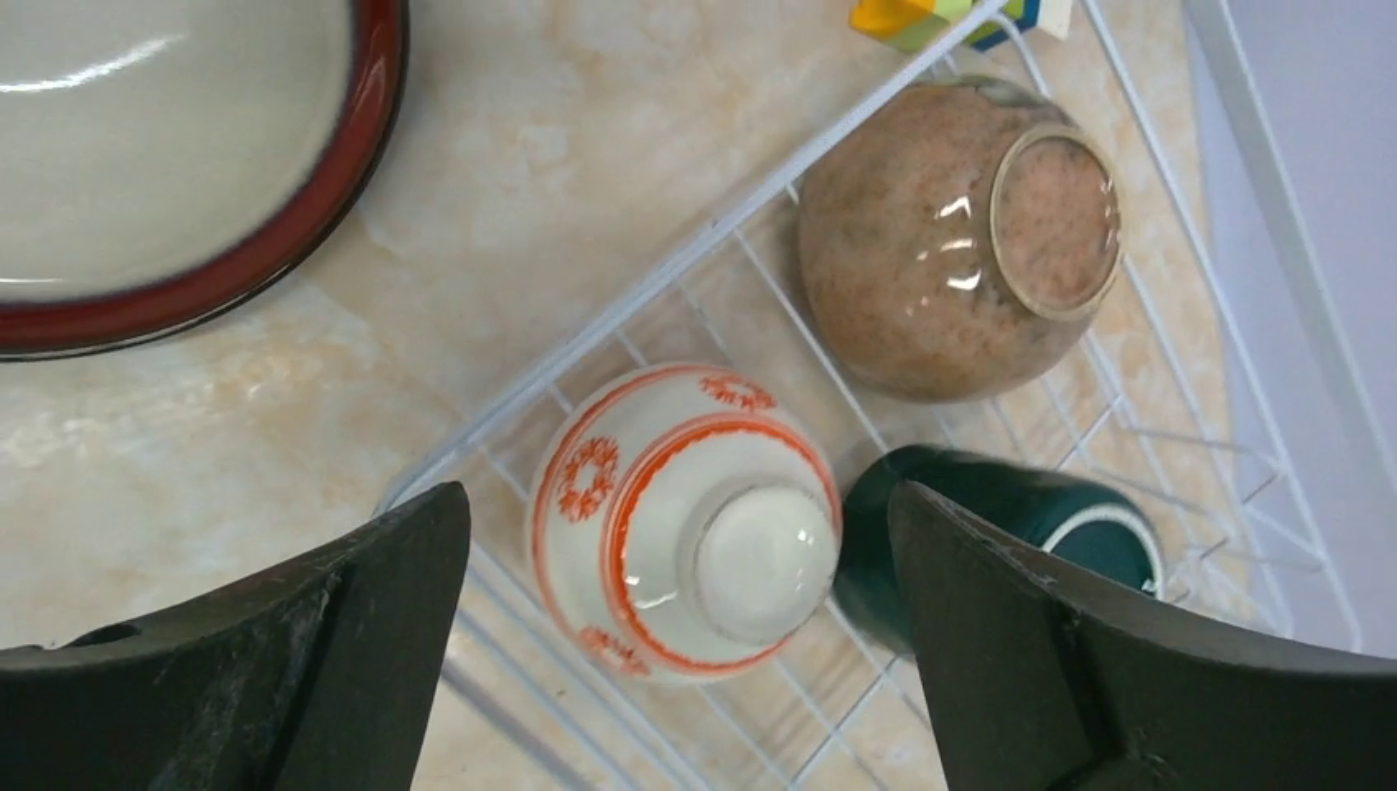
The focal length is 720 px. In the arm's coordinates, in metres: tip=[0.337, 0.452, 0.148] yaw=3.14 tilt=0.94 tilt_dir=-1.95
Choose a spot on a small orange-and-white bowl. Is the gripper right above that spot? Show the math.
Small orange-and-white bowl: pixel (684, 519)
Where the gripper would land: (569, 461)
Gap right in the image ≈ 0.025 m
Gap up in the image ≈ -0.014 m
Image right, in the arm's axes = (cos(yaw), sin(yaw)) = (cos(3.14), sin(3.14)) = (-1.000, 0.002)
Image up, in the arm's axes = (-sin(yaw), cos(yaw)) = (-0.002, -1.000)
Move = gap right × image right + gap up × image up = 0.025 × (-1.000, 0.002) + (-0.014) × (-0.002, -1.000) = (-0.025, 0.014) m
Target = tip + move = (0.337, 0.452) + (-0.025, 0.014) = (0.312, 0.466) m
Length of the move = √((-0.025)² + 0.014²) = 0.029 m
Lined up (within 0.02 m)? 0.029 ≥ 0.02, so no
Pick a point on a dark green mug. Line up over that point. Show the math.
Dark green mug: pixel (999, 488)
Where the gripper would land: (569, 461)
Gap right in the image ≈ 0.135 m
Gap up in the image ≈ -0.011 m
Image right, in the arm's axes = (cos(yaw), sin(yaw)) = (cos(3.14), sin(3.14)) = (-1.000, 0.002)
Image up, in the arm's axes = (-sin(yaw), cos(yaw)) = (-0.002, -1.000)
Move = gap right × image right + gap up × image up = 0.135 × (-1.000, 0.002) + (-0.011) × (-0.002, -1.000) = (-0.135, 0.011) m
Target = tip + move = (0.337, 0.452) + (-0.135, 0.011) = (0.202, 0.463) m
Length of the move = √((-0.135)² + 0.011²) = 0.135 m
Lined up before moving (within 0.02 m)? 0.135 ≥ 0.02, so no
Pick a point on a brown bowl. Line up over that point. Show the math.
Brown bowl: pixel (957, 239)
Where the gripper would land: (569, 461)
Gap right in the image ≈ 0.118 m
Gap up in the image ≈ 0.071 m
Image right, in the arm's axes = (cos(yaw), sin(yaw)) = (cos(3.14), sin(3.14)) = (-1.000, 0.002)
Image up, in the arm's axes = (-sin(yaw), cos(yaw)) = (-0.002, -1.000)
Move = gap right × image right + gap up × image up = 0.118 × (-1.000, 0.002) + 0.071 × (-0.002, -1.000) = (-0.118, -0.071) m
Target = tip + move = (0.337, 0.452) + (-0.118, -0.071) = (0.219, 0.381) m
Length of the move = √((-0.118)² + (-0.071)²) = 0.138 m
Lined up before moving (within 0.02 m)? 0.138 ≥ 0.02, so no
